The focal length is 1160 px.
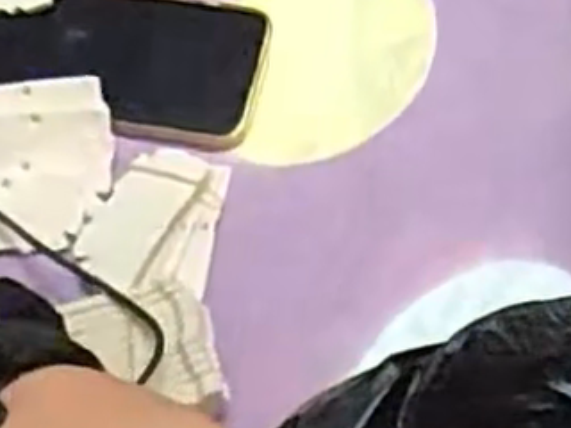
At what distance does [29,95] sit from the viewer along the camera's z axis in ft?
1.798

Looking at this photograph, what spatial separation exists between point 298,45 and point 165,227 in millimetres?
114

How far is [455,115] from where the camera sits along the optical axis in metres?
0.555

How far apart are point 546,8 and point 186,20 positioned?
180 millimetres

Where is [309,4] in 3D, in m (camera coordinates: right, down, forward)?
(0.012, -0.103, 0.567)

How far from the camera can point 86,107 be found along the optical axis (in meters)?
0.543

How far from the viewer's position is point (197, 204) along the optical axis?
52.3 cm

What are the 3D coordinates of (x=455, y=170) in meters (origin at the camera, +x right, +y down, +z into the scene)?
(0.081, -0.021, 0.549)

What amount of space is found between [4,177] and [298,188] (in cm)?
13.3

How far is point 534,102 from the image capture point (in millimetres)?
558

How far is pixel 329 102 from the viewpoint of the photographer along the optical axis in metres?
0.544

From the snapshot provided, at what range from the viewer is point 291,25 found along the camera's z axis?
22.29 inches

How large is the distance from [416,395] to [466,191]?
254mm

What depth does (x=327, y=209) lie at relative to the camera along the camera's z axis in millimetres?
535

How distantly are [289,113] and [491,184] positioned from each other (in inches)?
4.01

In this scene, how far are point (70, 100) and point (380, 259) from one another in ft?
0.523

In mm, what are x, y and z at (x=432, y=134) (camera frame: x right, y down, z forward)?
(71, -38, 550)

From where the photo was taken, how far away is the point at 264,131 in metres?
0.545
